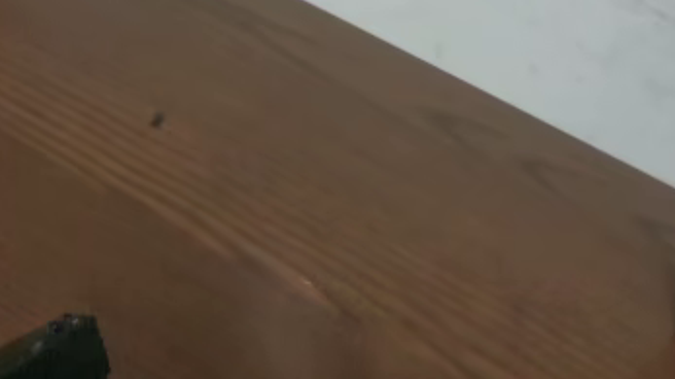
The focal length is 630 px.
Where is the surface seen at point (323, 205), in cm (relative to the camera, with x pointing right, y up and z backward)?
(-0.7, -0.9, -39.5)

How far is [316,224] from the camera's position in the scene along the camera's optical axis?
0.380m

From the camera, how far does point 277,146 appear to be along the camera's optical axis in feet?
1.391

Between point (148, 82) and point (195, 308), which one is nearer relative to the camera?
point (195, 308)

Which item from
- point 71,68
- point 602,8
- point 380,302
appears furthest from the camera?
point 602,8

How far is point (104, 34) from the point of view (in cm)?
45.5

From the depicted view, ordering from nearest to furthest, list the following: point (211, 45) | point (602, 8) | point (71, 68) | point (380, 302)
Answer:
point (380, 302) < point (71, 68) < point (211, 45) < point (602, 8)

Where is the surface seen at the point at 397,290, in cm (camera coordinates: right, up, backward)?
(3.5, -5.6, -36.0)

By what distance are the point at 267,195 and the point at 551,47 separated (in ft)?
1.094

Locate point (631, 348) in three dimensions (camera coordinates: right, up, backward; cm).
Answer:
(18.5, -10.0, -39.1)

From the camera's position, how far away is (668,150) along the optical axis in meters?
0.582

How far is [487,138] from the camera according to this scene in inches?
21.22

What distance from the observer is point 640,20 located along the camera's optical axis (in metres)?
0.531

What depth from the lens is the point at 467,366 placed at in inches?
13.18

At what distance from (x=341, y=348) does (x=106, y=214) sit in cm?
13.6

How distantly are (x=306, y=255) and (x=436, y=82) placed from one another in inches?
11.43

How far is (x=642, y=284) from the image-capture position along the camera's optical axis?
17.76 inches

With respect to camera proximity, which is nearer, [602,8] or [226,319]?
[226,319]

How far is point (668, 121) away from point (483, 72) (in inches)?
7.11

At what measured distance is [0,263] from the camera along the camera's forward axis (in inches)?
11.43

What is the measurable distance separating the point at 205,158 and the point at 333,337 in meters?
0.139

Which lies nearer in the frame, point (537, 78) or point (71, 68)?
point (71, 68)

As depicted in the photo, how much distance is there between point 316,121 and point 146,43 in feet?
0.444
